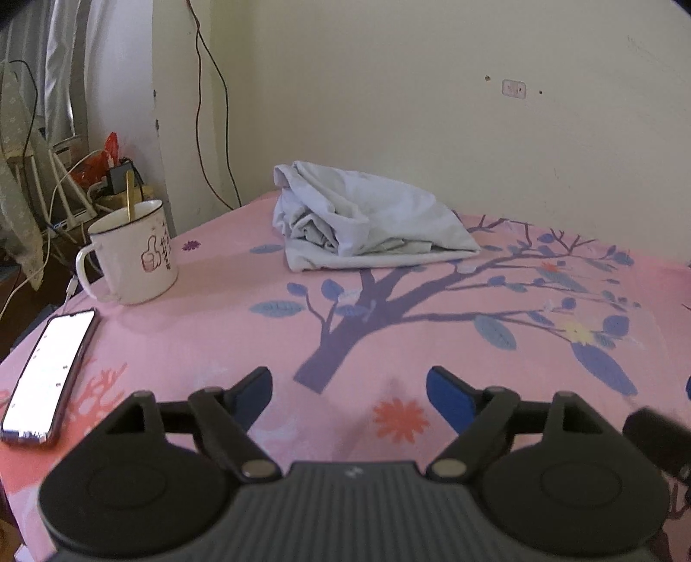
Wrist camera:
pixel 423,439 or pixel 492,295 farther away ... Pixel 492,295.
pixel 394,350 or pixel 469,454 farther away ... Pixel 394,350.
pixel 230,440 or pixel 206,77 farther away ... Pixel 206,77.
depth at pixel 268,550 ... 3.8 cm.
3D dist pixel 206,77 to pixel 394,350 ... 64.2 cm.
